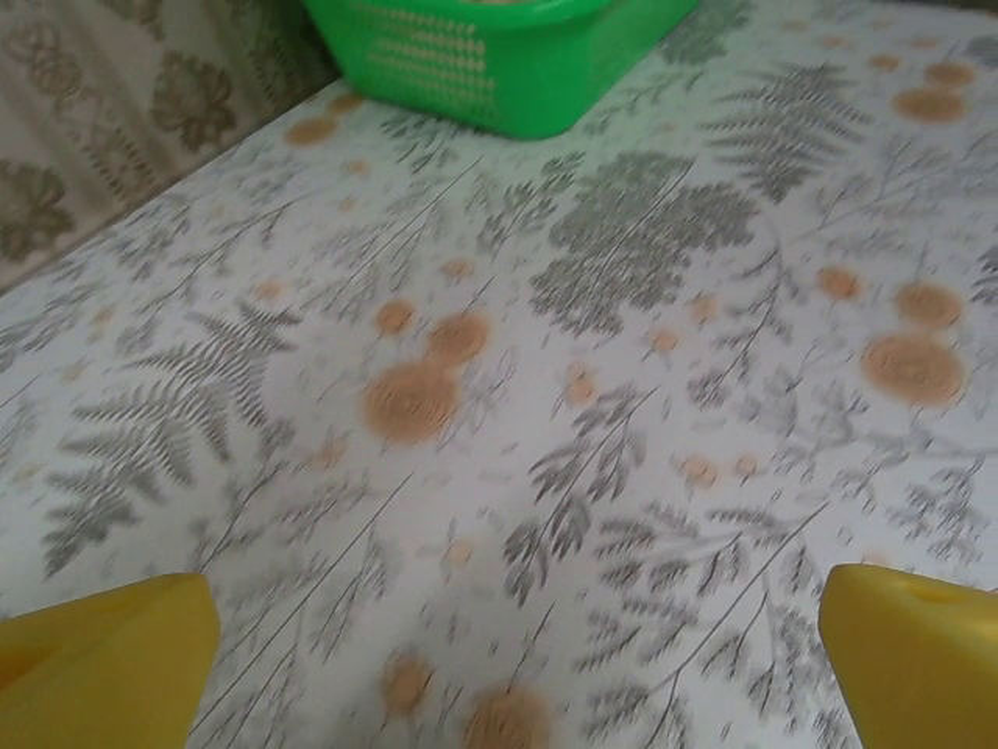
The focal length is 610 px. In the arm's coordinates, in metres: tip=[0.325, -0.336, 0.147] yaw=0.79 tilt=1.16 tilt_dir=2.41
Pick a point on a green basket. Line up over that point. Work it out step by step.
Green basket: at (521, 69)
Spot straight below the gripper: (565, 743)
Gap right in the image: about 0.002 m
Gap up in the image: about 0.316 m
Image right, in the arm's axes = (cos(yaw), sin(yaw)) = (cos(0.79), sin(0.79)) = (0.704, 0.710)
Image up, in the arm's axes = (-sin(yaw), cos(yaw)) = (-0.710, 0.704)
Move = gap right * image right + gap up * image up = 0.002 * (0.704, 0.710) + 0.316 * (-0.710, 0.704) = (-0.223, 0.224) m
Target = tip + move = (0.325, -0.336) + (-0.223, 0.224) = (0.102, -0.112) m
Distance to move = sqrt((-0.223)^2 + 0.224^2) = 0.316 m
Lined up before moving (within 0.02 m)? 0.316 >= 0.02, so no
